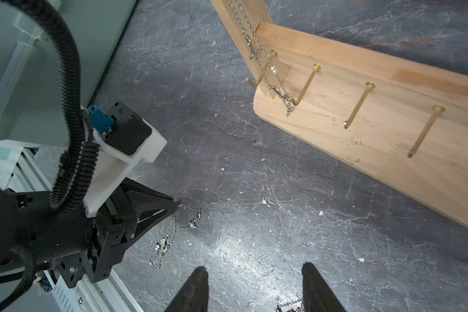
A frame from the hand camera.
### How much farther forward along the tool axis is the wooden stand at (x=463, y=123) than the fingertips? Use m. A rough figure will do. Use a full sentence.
For the fingertips to be even with the wooden stand at (x=463, y=123), the arm must advance 0.06 m.

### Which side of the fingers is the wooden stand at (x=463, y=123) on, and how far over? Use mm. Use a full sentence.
To line the gripper up with the wooden stand at (x=463, y=123), it needs to move 125 mm to the right.

